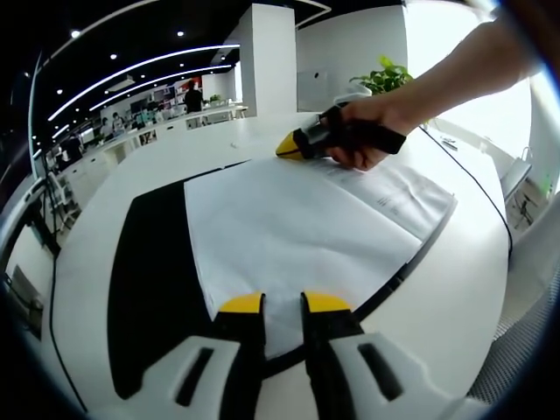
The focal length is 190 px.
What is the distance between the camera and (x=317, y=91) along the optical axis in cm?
282.0

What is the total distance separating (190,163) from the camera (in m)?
0.372

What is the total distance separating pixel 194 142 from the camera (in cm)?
55.2

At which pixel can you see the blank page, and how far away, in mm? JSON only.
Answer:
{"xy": [289, 227], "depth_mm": 177}

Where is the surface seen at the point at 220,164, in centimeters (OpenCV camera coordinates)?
(-12.1, -8.8, 34.2)

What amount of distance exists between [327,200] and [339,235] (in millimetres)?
56

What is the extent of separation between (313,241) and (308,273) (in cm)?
3.4

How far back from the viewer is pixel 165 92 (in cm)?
329.9

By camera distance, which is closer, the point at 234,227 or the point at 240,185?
the point at 234,227

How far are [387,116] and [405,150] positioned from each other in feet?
1.121

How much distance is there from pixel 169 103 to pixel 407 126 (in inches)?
208.36

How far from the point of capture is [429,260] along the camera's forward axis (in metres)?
0.135

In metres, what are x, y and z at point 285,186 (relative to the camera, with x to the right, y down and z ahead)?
(0.004, -0.030, 0.240)

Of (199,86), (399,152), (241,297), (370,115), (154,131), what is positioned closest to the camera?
(241,297)

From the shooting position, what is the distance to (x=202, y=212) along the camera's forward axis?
0.212 m

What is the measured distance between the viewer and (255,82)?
2.233m

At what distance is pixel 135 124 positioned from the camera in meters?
3.678

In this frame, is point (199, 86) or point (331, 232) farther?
point (199, 86)
